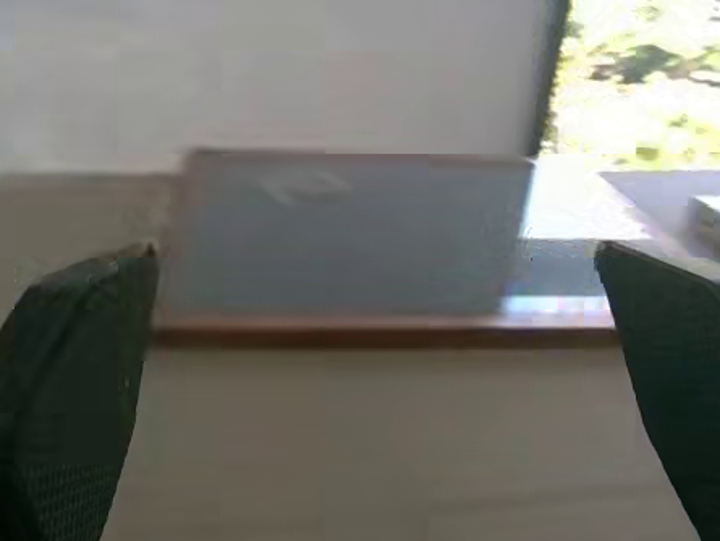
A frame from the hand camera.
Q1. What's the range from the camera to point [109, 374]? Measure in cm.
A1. 7.7 cm

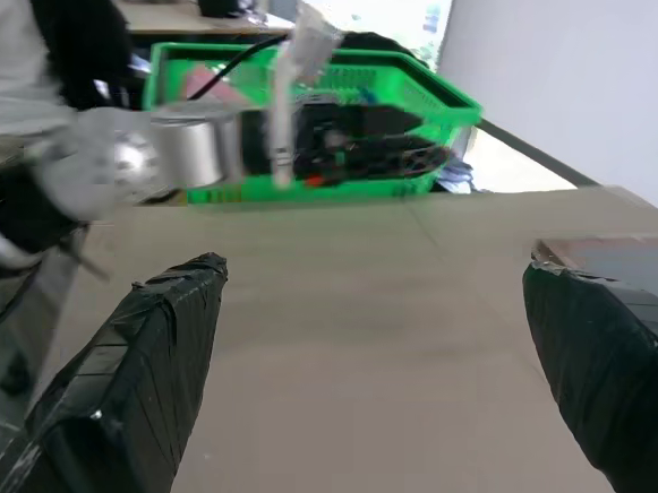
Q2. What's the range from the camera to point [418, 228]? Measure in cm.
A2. 51.9 cm

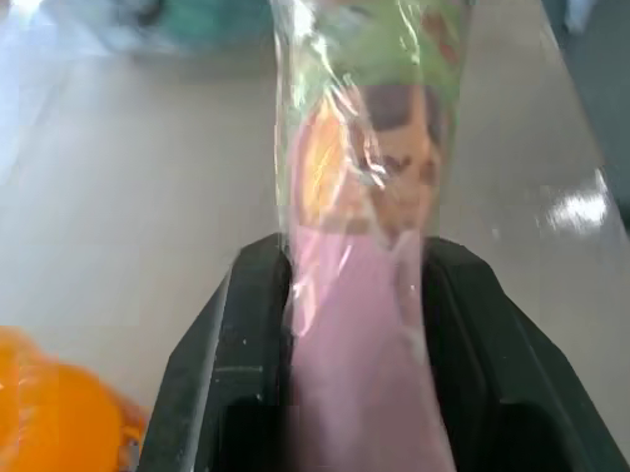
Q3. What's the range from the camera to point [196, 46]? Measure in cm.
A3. 37.1 cm

